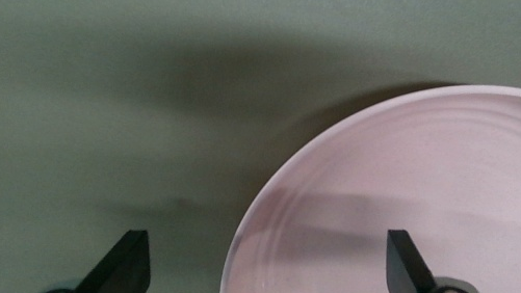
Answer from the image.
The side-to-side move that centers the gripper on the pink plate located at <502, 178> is 101 millimetres right.
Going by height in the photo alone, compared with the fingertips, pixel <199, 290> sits lower.
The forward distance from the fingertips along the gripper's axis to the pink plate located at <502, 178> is 12 millimetres.
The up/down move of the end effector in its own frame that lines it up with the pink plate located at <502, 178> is 21 millimetres up.
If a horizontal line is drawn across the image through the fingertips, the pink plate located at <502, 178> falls above it.
